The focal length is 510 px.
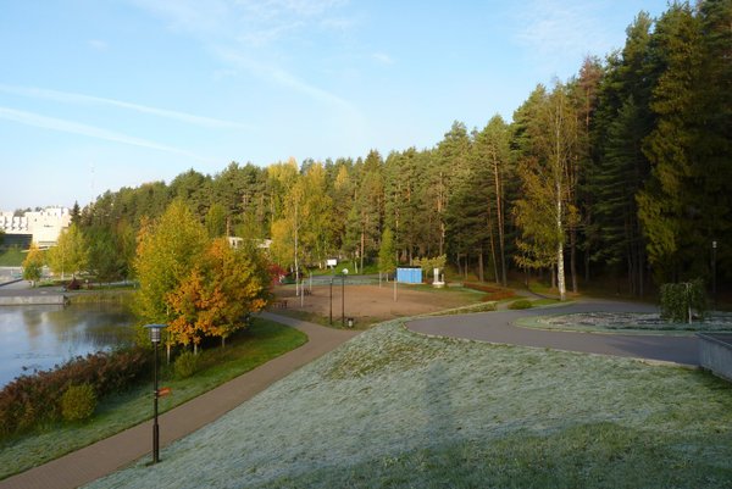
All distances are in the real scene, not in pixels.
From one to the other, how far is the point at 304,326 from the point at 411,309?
10058mm

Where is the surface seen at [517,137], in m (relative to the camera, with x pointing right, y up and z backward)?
(19.85, 14.03, -66.44)

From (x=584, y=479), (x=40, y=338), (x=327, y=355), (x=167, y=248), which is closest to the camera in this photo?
(x=584, y=479)

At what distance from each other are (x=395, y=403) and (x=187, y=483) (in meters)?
5.84

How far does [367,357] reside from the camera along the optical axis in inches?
823

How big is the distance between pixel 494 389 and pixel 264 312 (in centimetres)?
3144

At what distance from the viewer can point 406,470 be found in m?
8.65

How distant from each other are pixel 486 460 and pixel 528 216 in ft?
114

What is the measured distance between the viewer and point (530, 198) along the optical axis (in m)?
43.5

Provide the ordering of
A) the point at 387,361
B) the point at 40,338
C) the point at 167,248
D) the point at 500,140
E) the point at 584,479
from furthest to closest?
the point at 500,140
the point at 40,338
the point at 167,248
the point at 387,361
the point at 584,479

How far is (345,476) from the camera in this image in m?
9.05

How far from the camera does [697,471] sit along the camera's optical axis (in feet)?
23.5

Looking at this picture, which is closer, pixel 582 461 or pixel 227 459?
pixel 582 461

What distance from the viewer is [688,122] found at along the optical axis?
1287 inches

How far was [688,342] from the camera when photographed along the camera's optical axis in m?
17.3

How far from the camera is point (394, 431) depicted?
11.9 m

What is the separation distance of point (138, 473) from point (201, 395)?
7.61 meters

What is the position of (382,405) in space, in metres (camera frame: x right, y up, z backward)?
(0.47, -4.64, -14.65)

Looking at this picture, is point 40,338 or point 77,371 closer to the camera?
point 77,371

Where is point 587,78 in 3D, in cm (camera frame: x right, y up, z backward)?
(2334, 1749, -5359)

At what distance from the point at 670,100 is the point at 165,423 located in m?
34.6

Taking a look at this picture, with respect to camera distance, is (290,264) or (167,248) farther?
(290,264)

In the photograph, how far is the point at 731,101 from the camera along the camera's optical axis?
115 feet
